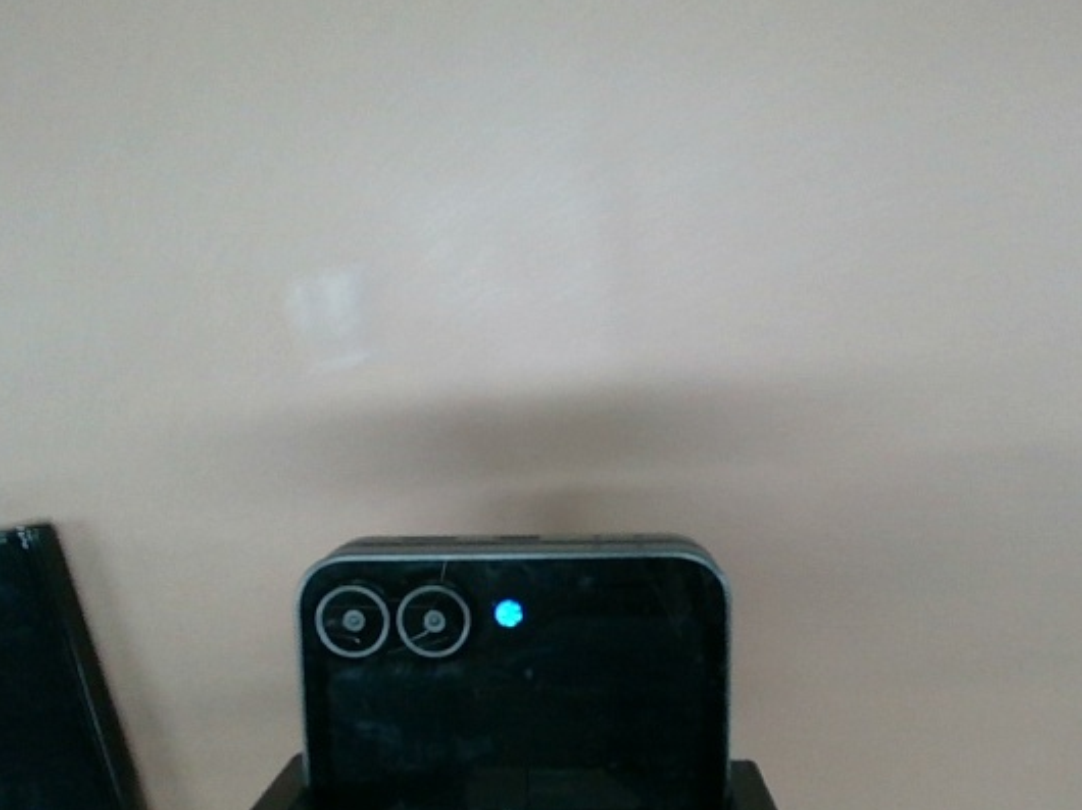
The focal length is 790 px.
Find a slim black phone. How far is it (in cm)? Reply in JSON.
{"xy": [515, 694], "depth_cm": 12.8}
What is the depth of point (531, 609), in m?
0.125
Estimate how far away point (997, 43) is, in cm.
24.4
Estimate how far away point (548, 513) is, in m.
0.271
